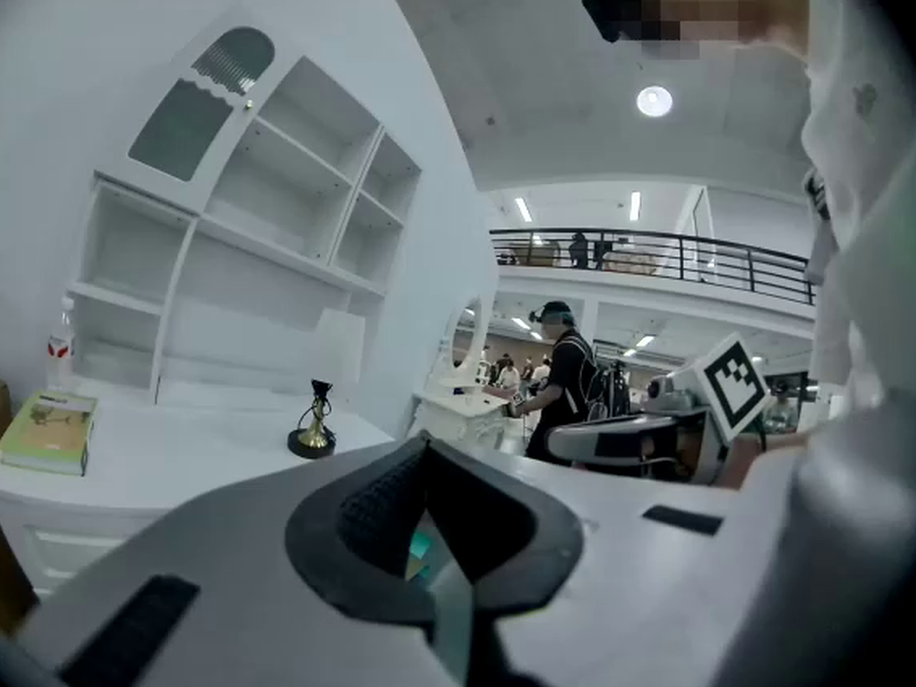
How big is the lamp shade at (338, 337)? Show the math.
True span ≈ 17.3 cm
Endpoints: (331, 382), (343, 312)
Span in the image = √((343 - 331)² + (382 - 312)²) = 71 px
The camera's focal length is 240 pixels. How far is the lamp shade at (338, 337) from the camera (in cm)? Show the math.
Distance = focal length × true span / span in the image = 240 × 17.3 / 71 = 58.5 cm
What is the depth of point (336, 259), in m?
1.075
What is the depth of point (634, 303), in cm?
320.7
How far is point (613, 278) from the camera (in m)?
3.431
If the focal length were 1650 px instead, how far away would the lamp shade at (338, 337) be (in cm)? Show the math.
Distance = focal length × true span / span in the image = 1650 × 17.3 / 71 = 402.0 cm
